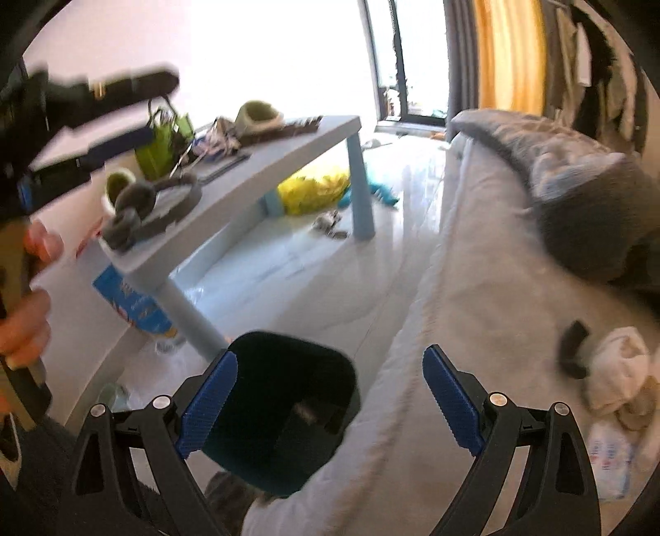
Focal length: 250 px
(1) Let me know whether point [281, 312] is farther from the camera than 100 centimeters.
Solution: No.
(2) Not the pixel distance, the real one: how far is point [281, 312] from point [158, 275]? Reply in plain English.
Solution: In the real scene, point [281, 312] and point [158, 275] are separated by 48.4 centimeters, point to point.
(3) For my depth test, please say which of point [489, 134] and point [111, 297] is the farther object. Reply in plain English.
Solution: Between point [489, 134] and point [111, 297], the more distant from the lens is point [111, 297].
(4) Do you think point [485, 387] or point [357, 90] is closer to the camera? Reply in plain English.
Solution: Looking at point [485, 387] and point [357, 90], the camera sits closer to point [485, 387].
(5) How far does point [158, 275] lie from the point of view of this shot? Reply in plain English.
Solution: The distance between the lens and point [158, 275] is 30.7 centimeters.
